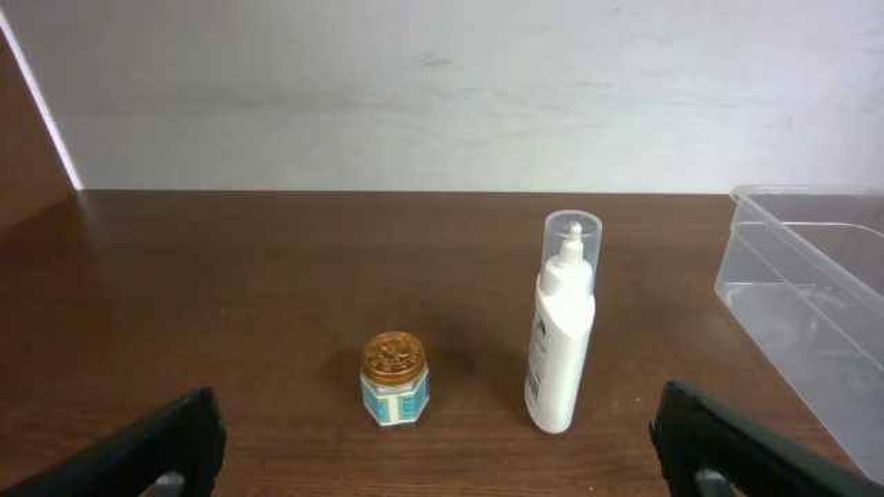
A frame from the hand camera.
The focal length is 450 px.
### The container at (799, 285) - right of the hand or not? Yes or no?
Yes.

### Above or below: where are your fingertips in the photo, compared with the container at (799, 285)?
In the photo, the fingertips are below the container at (799, 285).

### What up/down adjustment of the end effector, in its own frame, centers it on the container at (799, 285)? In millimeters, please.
Move the gripper 87 mm down.

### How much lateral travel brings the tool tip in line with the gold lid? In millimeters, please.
30 mm to the left, roughly.

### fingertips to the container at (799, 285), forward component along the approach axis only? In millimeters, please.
Approximately 198 mm.

